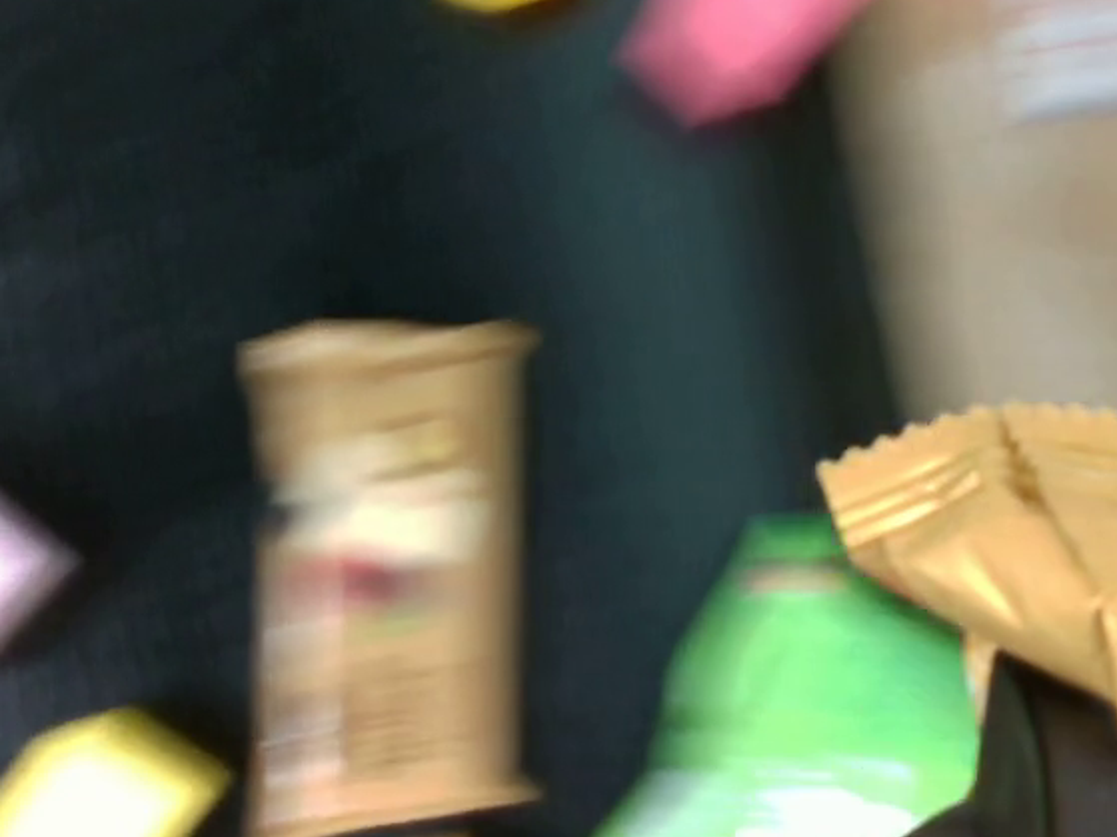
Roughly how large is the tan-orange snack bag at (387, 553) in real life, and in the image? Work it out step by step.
True size: about 14.9 cm
Edges: (387, 324), (389, 823)
Size in the image = sqrt((389 - 387)^2 + (823 - 324)^2) = 499 px
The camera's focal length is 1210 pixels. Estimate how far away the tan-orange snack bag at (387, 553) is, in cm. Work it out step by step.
Depth = focal length * true size / size in the image = 1210 * 14.9 / 499 = 36.1 cm
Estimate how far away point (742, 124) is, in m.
0.413
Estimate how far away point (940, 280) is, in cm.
41.5
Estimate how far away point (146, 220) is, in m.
0.368
